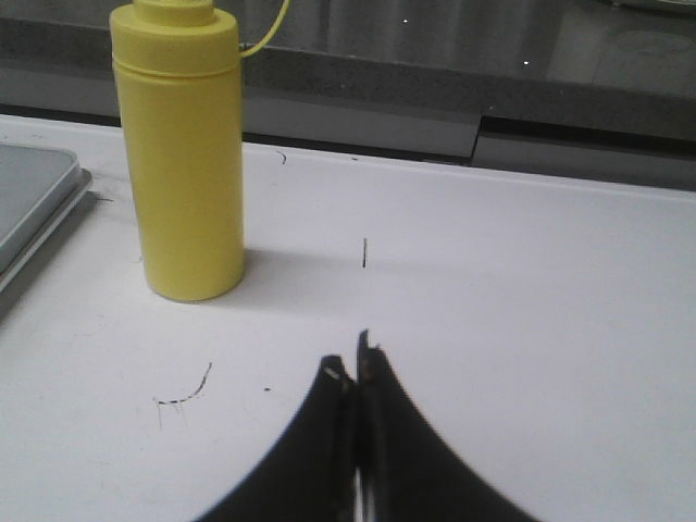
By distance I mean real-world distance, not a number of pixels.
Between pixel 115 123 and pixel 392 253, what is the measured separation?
328 mm

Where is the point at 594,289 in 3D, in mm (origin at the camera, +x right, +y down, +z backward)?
(183, 30, -395)

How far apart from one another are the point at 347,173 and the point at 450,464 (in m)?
0.445

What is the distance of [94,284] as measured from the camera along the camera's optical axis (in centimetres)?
34.7

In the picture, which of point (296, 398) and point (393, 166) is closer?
point (296, 398)

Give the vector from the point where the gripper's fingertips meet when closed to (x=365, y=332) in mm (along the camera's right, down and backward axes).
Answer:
(10, 20, -218)

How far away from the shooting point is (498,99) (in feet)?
1.603

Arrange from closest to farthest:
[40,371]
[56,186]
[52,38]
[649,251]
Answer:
1. [40,371]
2. [56,186]
3. [649,251]
4. [52,38]

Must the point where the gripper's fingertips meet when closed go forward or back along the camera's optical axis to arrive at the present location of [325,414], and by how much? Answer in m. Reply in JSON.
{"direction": "back", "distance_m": 0.031}

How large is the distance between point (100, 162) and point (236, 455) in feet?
1.051

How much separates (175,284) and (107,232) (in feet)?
0.325

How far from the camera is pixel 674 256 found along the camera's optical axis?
0.442 metres

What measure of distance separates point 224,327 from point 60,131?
31.4 centimetres

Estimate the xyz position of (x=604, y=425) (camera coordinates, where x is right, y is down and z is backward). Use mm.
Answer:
(141, 96, -293)

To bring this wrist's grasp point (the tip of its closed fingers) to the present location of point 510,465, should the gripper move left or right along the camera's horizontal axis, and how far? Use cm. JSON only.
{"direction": "right", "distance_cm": 7.9}

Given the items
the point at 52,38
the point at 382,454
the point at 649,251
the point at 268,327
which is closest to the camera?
the point at 382,454

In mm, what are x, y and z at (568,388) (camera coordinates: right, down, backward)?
(130, 81, -313)

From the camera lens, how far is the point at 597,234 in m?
0.460

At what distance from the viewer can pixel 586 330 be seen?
1.171 feet

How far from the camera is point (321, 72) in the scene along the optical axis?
1.586 ft

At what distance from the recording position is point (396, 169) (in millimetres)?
521

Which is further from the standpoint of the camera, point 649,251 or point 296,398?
point 649,251

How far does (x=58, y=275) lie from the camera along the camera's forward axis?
0.350 m

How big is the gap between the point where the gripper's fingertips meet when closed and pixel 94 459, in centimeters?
19.1

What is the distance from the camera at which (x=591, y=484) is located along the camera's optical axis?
264mm

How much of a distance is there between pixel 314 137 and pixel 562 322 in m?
0.299

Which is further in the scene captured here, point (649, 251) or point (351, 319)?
point (649, 251)
